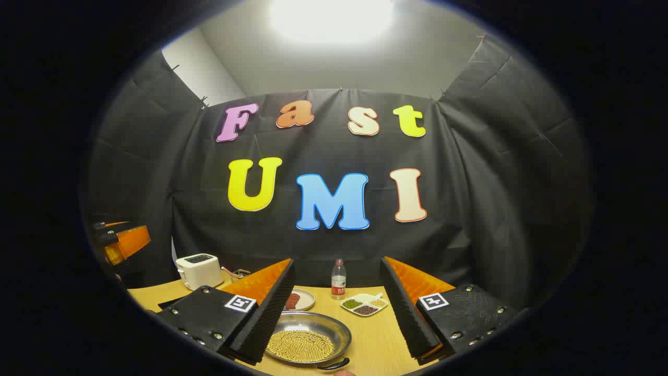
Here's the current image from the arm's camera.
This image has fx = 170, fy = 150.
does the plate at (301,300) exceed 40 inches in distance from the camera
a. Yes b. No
b

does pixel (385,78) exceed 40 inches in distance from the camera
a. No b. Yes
b

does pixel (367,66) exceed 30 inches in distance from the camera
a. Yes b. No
a

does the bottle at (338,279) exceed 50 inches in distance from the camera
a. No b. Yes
a

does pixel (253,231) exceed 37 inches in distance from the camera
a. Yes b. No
b

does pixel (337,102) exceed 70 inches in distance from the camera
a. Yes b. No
b

